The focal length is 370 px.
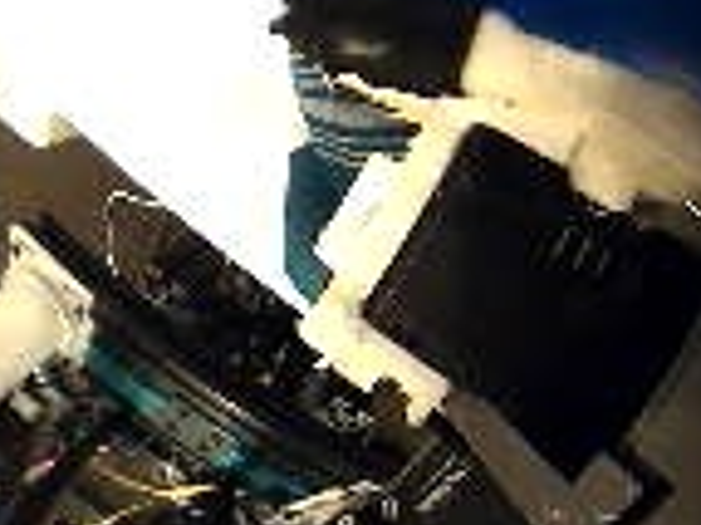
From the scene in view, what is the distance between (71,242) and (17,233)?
0.212 ft

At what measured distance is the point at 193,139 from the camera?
0.29 meters

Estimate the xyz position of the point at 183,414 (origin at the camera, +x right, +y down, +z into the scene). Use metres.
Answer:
(-0.181, 0.181, 0.394)

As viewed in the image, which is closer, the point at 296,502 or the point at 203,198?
the point at 203,198

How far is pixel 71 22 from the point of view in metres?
0.26

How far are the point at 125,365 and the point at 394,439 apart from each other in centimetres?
139.4

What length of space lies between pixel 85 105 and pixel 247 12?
0.21 metres

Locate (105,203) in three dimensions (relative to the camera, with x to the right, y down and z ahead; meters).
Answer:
(-0.796, -0.165, 1.048)

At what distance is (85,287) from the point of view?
1.098 feet

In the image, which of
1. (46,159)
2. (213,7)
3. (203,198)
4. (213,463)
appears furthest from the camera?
(46,159)

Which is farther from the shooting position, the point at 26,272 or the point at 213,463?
the point at 213,463

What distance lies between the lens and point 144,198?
1.02m

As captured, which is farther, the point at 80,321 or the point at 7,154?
the point at 7,154

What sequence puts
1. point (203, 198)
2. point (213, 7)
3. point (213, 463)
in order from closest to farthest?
point (213, 7)
point (203, 198)
point (213, 463)

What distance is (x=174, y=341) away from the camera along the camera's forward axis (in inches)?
14.51

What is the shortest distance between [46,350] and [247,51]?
373 millimetres

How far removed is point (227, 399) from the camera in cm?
36.8

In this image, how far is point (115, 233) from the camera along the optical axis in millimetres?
1121

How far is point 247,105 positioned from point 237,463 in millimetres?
415

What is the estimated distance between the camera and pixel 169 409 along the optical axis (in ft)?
1.30

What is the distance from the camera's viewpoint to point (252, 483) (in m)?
0.46

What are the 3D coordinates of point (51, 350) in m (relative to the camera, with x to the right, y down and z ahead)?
(-0.318, 0.114, 0.331)

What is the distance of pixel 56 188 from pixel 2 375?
1127 millimetres
